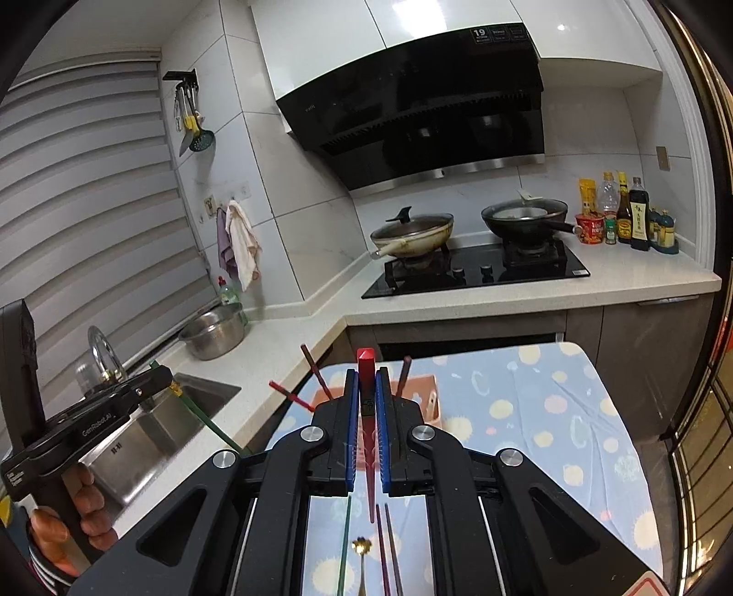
The point at (x=314, y=289) is how far from the point at (x=348, y=278), in cm? Reply in plain English. Roughly 22.8 cm.
The point at (x=294, y=159) is how far from the point at (x=151, y=180), in cm? Reply in plain English. Roughly 61.5 cm.
The point at (x=131, y=252) is how far from the point at (x=178, y=160), in cm? Reply in plain English. Roughly 44.6 cm.
Who's closer to the camera, the point at (x=348, y=278) or the point at (x=131, y=252)? Reply in plain English. The closer one is the point at (x=131, y=252).
What is the depth value of the point at (x=151, y=180), in cm? Reply in plain English. 81.7 cm from the camera.
What's the distance from my viewpoint to the point at (x=294, y=159), in cm? Reply in plain English. Approximately 94.0 cm.
Give me the depth of the point at (x=314, y=289). [cm] Reply in plain English. The point at (x=314, y=289) sits about 101.6 cm away.
Depth reading at the point at (x=178, y=160), in cm? Reply in plain English. It's 88.6 cm away.
